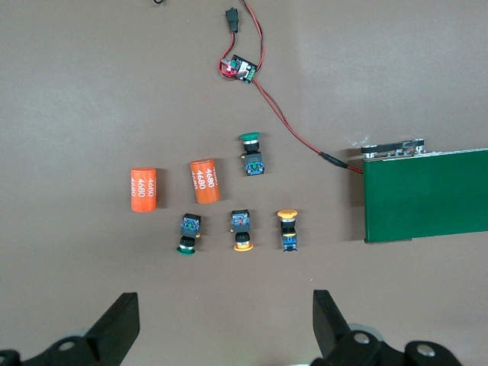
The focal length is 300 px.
lateral/vertical alignment correction for the orange cylinder seen at (203, 174)
[A] 2.7 inches left, 1.9 inches up
[B] 2.7 inches right, 1.9 inches down
[C] 2.7 inches right, 1.9 inches up
[D] 2.7 inches left, 1.9 inches down
A
Where along the depth axis is the orange cylinder seen at (203, 174), counting from the camera?
[A] 21.6 inches
[B] 11.8 inches
[C] 39.4 inches
[D] 72.1 inches
A
